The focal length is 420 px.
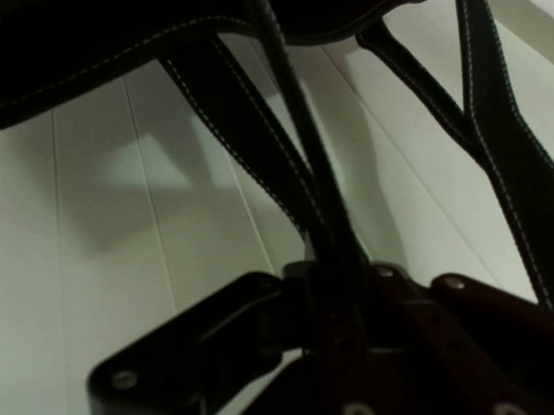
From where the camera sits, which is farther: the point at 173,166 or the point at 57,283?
the point at 173,166

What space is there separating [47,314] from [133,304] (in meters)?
0.064

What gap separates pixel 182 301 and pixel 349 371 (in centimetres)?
26.1

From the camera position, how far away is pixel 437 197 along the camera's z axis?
400 mm

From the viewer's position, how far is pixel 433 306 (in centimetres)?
10.5

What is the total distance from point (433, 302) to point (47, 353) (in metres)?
0.286

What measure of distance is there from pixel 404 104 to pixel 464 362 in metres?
0.429

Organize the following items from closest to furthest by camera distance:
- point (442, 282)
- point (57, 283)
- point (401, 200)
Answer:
point (442, 282) → point (57, 283) → point (401, 200)

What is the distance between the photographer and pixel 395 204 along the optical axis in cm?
39.2

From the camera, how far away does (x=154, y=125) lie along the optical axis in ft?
1.405

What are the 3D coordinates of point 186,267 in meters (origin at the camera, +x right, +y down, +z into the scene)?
(-0.074, 0.049, 0.340)

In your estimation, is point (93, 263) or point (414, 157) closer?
point (93, 263)

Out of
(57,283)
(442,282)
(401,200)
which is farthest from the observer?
(401,200)

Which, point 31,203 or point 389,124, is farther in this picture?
point 389,124

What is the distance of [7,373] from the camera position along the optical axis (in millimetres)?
283

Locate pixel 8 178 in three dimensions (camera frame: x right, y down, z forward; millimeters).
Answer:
(-251, -27, 379)

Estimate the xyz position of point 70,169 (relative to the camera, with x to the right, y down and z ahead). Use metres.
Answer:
(-0.196, -0.036, 0.389)

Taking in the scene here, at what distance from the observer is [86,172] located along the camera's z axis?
15.25 inches

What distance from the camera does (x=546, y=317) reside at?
10.9cm

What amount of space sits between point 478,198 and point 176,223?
0.274 m

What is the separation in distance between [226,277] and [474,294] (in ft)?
0.782

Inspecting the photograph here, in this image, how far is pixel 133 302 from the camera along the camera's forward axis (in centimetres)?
31.9

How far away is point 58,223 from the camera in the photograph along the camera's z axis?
357 mm
